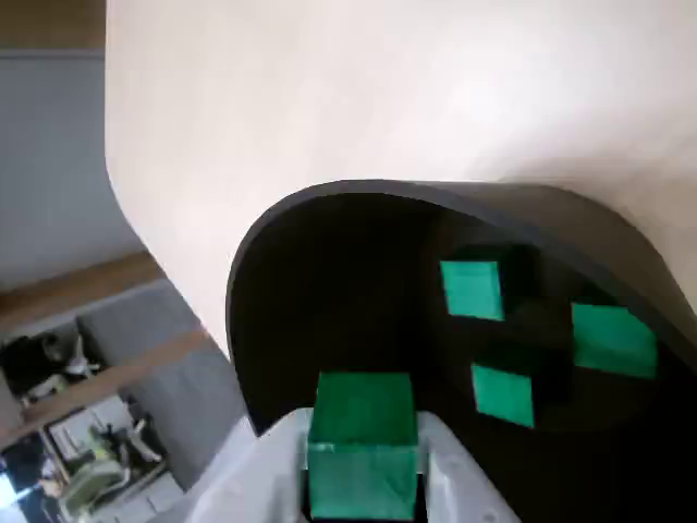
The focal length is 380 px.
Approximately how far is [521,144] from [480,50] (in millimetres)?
31

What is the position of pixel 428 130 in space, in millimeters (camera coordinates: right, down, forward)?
(39, -55, 134)

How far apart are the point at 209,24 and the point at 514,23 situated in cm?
14.5

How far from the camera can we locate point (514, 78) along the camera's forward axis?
0.113m

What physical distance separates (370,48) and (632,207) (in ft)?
0.327

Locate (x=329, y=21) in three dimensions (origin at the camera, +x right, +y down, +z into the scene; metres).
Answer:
(0.004, -0.101, 0.145)

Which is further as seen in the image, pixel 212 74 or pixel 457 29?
pixel 212 74

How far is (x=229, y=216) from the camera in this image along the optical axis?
0.224 m

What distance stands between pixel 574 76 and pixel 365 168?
7.3cm

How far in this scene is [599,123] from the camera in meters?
0.104

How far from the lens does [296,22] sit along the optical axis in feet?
0.507

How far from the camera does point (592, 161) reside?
108 mm

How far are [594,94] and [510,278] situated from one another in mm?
55

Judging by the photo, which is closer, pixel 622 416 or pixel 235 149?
pixel 622 416

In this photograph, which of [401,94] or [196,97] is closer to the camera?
[401,94]

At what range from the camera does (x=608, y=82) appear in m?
0.100

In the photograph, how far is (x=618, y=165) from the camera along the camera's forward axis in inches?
4.10

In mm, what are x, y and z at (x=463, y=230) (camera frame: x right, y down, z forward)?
(54, -21, 141)

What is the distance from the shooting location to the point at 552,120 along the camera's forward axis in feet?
0.362

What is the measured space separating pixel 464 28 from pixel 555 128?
42 millimetres

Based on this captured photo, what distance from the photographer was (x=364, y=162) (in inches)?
6.07
